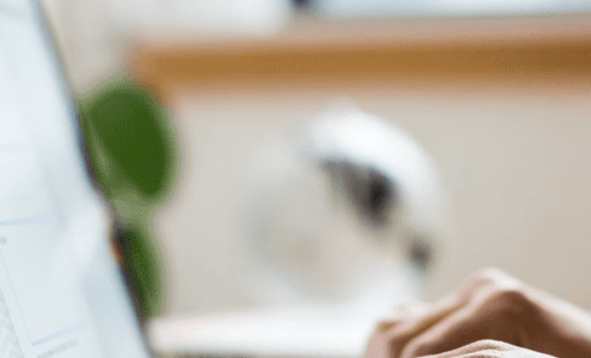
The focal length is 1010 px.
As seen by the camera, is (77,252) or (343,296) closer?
(77,252)

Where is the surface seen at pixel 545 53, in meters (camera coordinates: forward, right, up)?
(1.36, 0.34, 0.17)

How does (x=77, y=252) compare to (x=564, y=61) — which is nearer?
(x=77, y=252)

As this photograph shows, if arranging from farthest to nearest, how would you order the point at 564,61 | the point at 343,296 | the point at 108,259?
the point at 564,61
the point at 343,296
the point at 108,259

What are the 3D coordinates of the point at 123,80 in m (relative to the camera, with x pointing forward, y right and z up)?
(1.19, -0.20, 0.11)

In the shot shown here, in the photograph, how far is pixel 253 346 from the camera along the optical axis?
31.5 inches

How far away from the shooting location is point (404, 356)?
21.6 inches

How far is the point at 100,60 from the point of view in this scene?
1.51 metres

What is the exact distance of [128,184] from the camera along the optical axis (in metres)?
1.14

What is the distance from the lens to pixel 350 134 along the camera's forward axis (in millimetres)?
1074

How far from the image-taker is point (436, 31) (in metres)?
1.38

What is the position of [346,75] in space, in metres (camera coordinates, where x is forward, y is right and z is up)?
(1.42, 0.07, 0.14)

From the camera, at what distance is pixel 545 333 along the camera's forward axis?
595mm

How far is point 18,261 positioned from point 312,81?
97cm

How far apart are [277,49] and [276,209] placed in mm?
409

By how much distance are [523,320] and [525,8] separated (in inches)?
39.5

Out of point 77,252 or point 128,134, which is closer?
point 77,252

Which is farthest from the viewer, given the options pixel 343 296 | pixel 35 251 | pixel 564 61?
pixel 564 61

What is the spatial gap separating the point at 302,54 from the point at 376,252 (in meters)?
0.46

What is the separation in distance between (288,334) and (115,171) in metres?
0.36

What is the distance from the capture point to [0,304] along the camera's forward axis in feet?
1.46

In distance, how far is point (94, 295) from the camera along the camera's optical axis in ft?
1.96

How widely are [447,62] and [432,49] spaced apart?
0.09 feet
